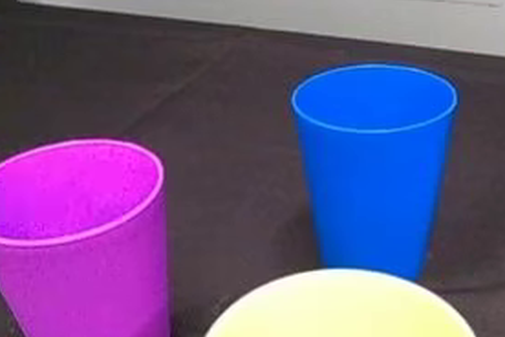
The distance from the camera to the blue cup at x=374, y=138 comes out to 25 cm.
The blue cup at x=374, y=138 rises 8 cm from the table.
